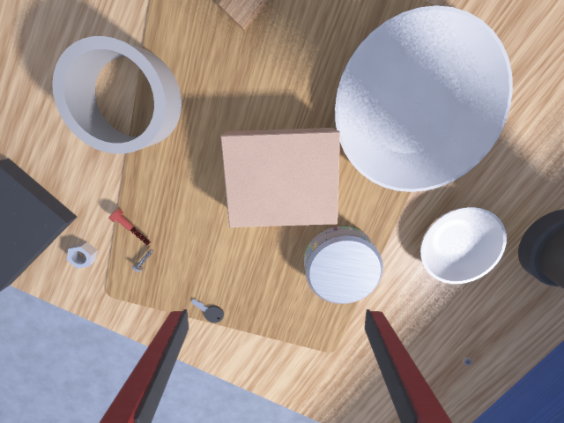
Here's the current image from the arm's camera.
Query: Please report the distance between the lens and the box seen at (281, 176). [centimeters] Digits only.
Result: 29.9
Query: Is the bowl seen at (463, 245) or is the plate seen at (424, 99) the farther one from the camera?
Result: bowl
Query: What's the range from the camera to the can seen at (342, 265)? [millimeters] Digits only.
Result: 342
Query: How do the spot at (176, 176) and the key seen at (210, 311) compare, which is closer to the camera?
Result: spot at (176, 176)
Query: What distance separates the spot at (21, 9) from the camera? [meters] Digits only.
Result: 0.293
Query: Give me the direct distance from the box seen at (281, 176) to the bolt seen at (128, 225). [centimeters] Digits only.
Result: 18.4
